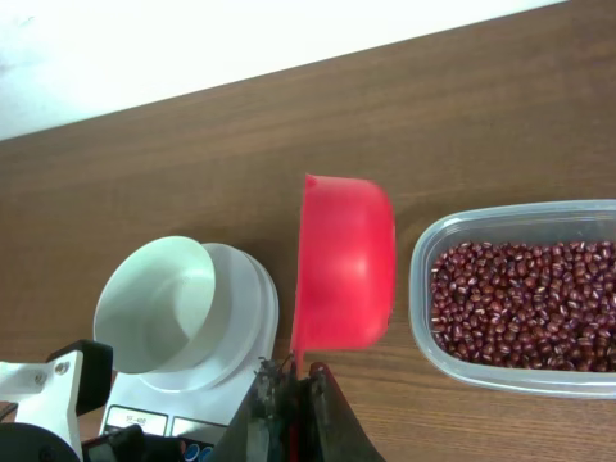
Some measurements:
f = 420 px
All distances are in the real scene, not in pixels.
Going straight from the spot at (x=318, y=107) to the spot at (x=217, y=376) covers 34.0 cm.
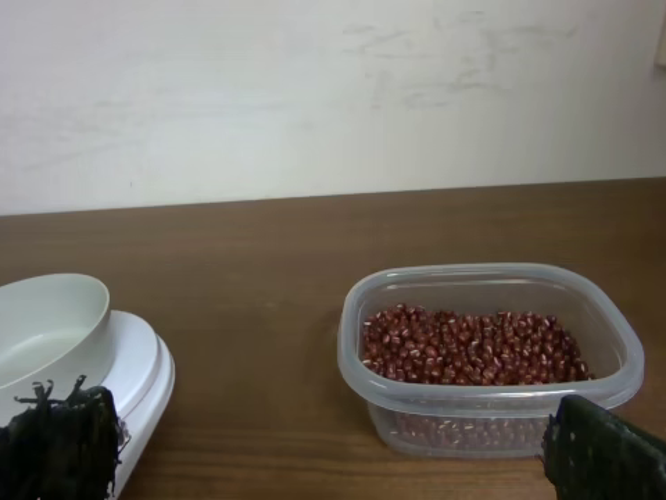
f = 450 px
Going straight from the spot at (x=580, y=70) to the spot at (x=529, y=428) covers 46.7 cm.
